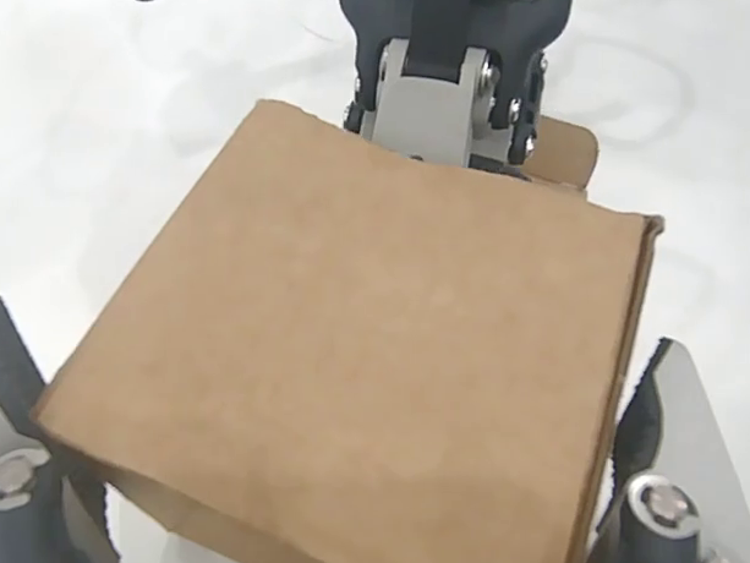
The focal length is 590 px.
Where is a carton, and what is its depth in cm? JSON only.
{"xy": [359, 356], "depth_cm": 9.3}
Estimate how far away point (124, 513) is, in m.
0.159
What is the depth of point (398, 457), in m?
0.086
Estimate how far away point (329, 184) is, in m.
0.115
